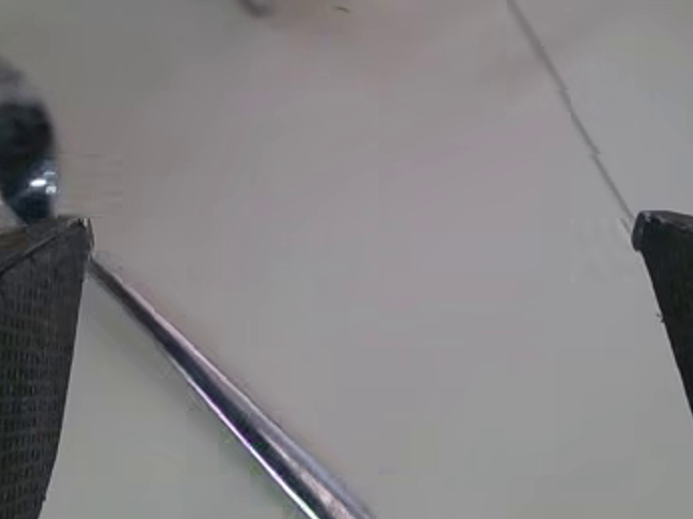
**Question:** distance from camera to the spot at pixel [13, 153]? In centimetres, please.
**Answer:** 19.6 centimetres

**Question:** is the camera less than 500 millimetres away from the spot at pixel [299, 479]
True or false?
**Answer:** True

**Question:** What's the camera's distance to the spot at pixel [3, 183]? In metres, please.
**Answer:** 0.194 metres

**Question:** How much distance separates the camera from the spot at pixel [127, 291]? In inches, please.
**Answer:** 8.5 inches

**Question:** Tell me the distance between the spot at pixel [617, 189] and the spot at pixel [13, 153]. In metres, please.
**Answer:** 0.238 metres

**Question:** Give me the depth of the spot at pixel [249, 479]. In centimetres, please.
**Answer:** 22.0 centimetres

